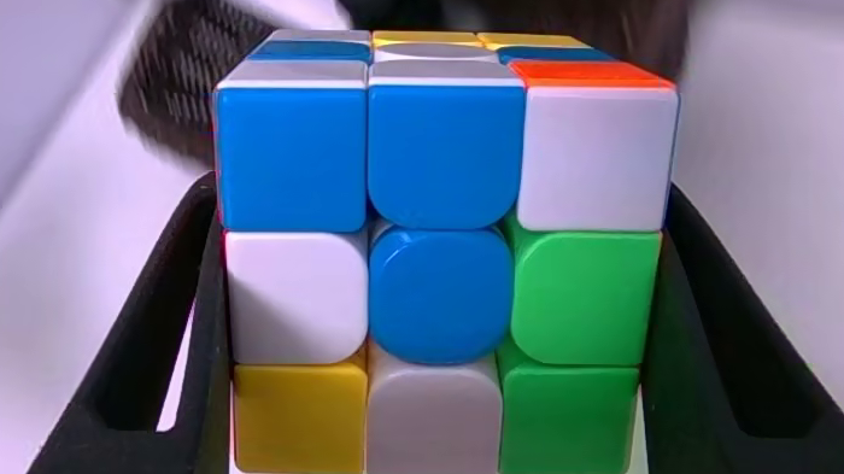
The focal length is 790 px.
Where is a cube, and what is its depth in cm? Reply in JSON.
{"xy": [441, 255], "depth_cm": 11.2}
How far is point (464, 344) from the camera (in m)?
0.117
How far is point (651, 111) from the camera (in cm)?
10.5
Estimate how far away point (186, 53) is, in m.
0.472
